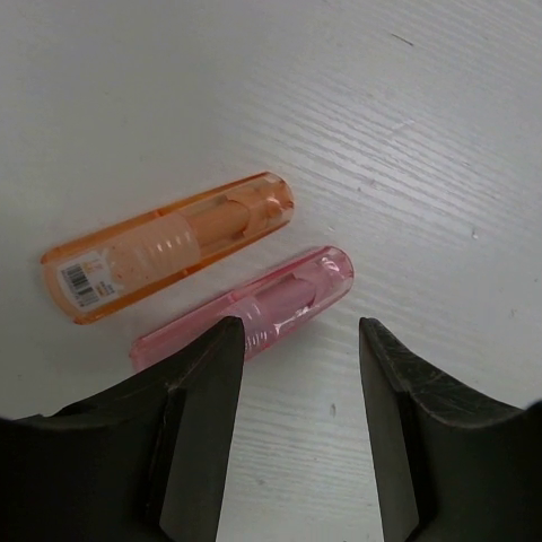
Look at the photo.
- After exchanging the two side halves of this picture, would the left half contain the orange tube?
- No.
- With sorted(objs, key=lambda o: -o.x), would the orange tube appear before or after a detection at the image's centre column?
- After.
